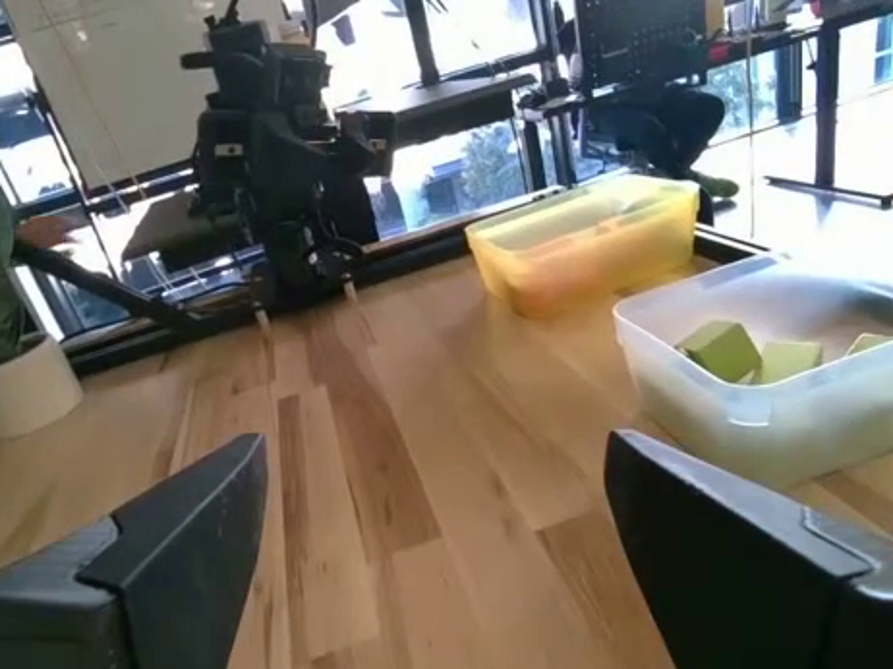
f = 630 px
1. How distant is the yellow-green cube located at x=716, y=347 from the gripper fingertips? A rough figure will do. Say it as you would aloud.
Thirty-two centimetres.
